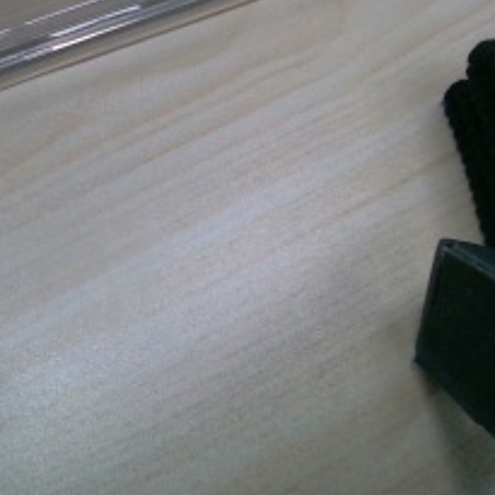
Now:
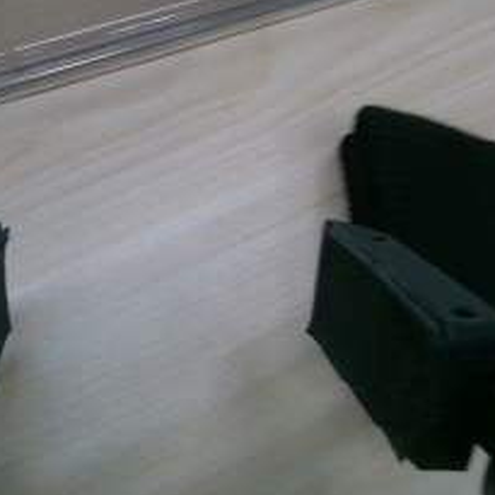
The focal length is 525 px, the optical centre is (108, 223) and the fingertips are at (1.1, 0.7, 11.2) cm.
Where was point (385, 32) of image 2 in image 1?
out of view
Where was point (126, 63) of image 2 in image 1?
[174, 25]
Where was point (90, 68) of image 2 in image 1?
[129, 34]
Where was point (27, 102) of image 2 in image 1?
[68, 73]
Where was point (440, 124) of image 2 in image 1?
out of view
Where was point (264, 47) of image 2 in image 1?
out of view
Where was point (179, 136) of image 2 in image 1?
[248, 100]
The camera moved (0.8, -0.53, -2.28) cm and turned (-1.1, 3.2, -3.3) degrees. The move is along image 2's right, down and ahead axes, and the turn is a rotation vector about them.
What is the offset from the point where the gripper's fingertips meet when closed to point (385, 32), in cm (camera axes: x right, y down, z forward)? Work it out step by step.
In image 1: out of view, so can't triangulate
Depth ≈ 17.3 cm
Right of the camera = (x - centre x) × depth / focal length = (385 - 108) × 17.3 / 525 = 9.1 cm
Down from the camera = (y - centre y) × depth / focal length = (32 - 223) × 17.3 / 525 = -6.3 cm
Offset = (right, down, depth) - fingertips = (9.1, -6.3, 17.3) - (1.1, 0.7, 11.2) = (8.0, -7.0, 6.1) cm
Is that point where the fingertips would close? no
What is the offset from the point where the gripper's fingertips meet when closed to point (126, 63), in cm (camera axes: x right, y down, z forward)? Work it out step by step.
In image 1: (174, 25)
Lens distortion: small
Corrected for the turn = (174, 25) rotated by (1.1, -3.2, 3.3) degrees = (156, 18)
Shift in y = 18 - 63 = -45 px
Pixels from centre = 18 - 223 = -205 px
Depth = (focal length × move down - pixels from centre × move ahead) / shift = (525 × (-0.53) - (-205) × (-2.28)) / (-45) = (-278.25 - 467.4) / (-45) = -745.65 / (-45) = 16.6 cm
Right of the camera = (x - centre x) × depth / focal length = (126 - 108) × 16.6 / 525 = 0.6 cm
Down from the camera = (y - centre y) × depth / focal length = (63 - 223) × 16.6 / 525 = -5.1 cm
Offset = (right, down, depth) - fingertips = (0.6, -5.1, 16.6) - (1.1, 0.7, 11.2) = (-0.5, -5.8, 5.4) cm
Is that point where the fingertips would close? no
